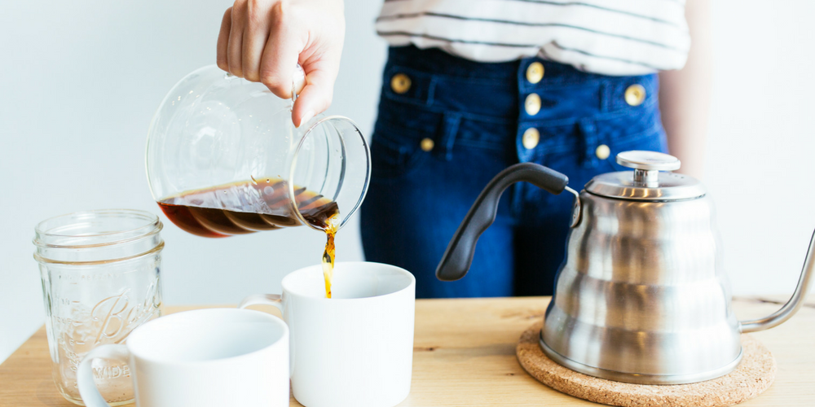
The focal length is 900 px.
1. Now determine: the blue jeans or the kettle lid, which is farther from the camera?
blue jeans
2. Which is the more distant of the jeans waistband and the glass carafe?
jeans waistband
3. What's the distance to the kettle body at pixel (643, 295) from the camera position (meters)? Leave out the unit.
0.661
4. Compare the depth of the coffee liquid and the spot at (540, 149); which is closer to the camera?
coffee liquid
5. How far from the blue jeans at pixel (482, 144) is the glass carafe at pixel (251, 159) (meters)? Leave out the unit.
0.309
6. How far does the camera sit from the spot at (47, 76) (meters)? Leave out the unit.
1.237
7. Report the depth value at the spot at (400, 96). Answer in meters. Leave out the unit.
0.896
